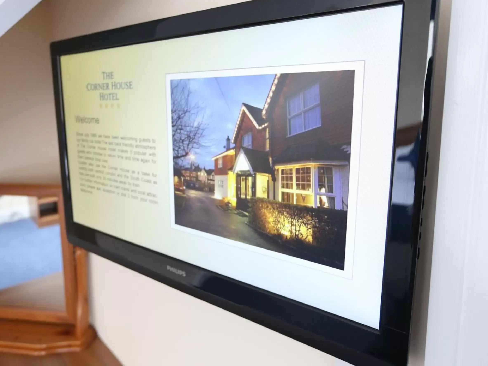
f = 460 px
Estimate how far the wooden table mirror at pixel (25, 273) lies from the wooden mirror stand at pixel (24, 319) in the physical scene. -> 13.7 cm
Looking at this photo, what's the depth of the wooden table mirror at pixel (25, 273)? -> 136.2 cm
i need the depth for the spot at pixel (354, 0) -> 58.2 cm
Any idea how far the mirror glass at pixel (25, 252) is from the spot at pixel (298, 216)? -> 95.5 cm
